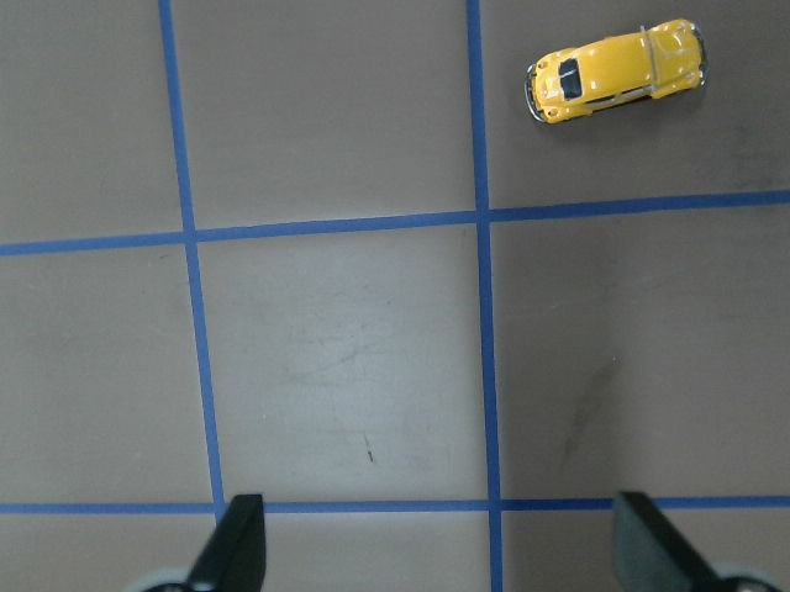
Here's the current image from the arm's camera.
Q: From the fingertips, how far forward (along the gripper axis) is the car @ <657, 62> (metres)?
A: Roughly 0.25 m
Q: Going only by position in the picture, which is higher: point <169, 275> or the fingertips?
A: Point <169, 275>
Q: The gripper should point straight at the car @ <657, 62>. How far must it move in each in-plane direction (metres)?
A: 0.16 m to the right, 0.19 m up
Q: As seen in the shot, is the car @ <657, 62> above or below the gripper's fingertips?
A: Above
